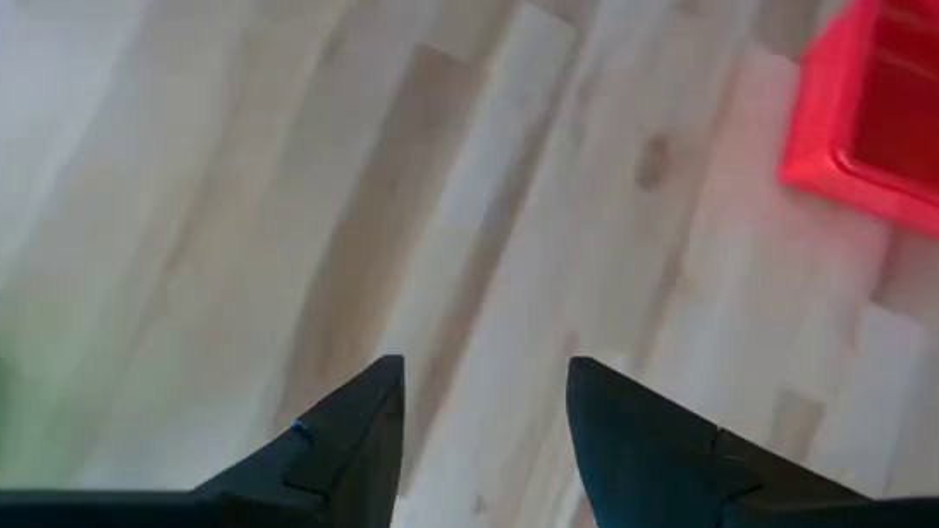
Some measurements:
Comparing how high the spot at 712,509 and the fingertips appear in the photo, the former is lower.
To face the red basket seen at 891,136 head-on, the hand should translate 26.2 centimeters right and 2.7 centimeters up.
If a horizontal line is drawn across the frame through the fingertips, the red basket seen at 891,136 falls above it.
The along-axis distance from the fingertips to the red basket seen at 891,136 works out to 25.3 centimeters.
